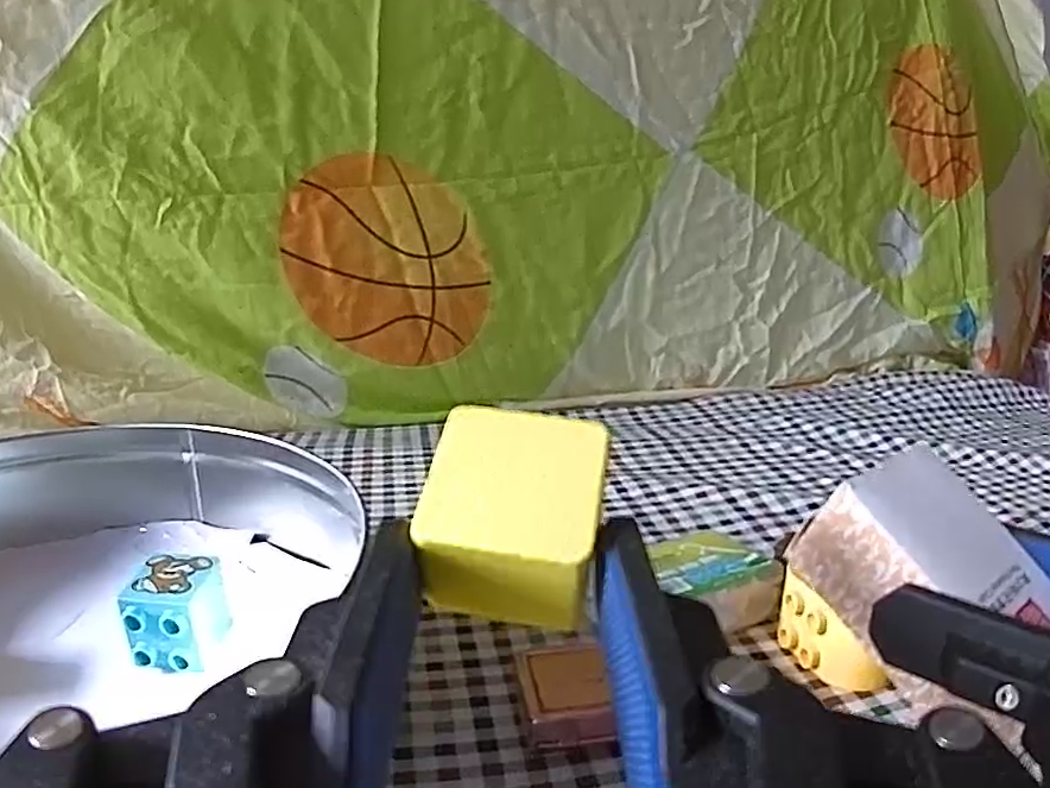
Input: Ranking the light blue cube at column 174, row 609 and the yellow block at column 504, row 522 by distance from the camera, which comes out farther?
Output: The light blue cube, by depth.
Input: The yellow block at column 504, row 522 — how wide is it in reality, in centimeters?
Output: Looks like 2.9 centimeters.
